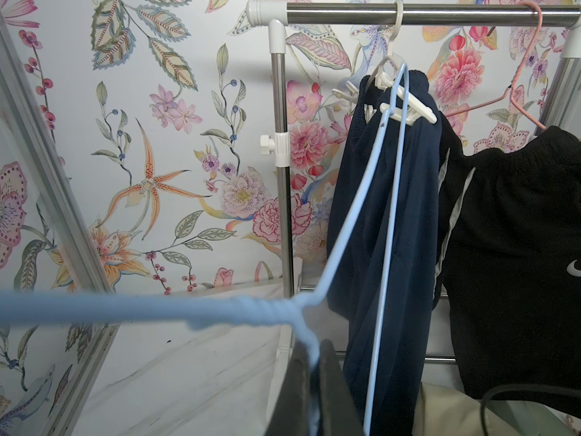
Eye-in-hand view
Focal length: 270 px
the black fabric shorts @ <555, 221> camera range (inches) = 11.7
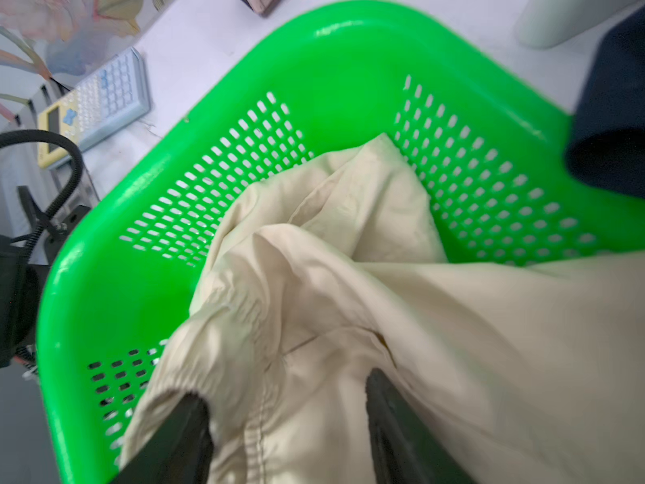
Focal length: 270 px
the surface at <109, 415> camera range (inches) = 5.6
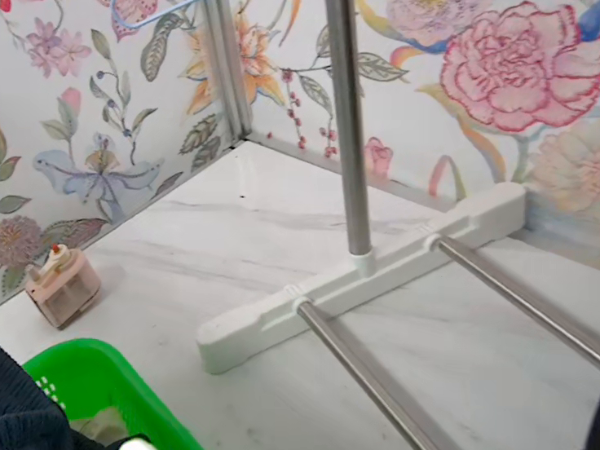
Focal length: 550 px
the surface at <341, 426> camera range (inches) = 21.1
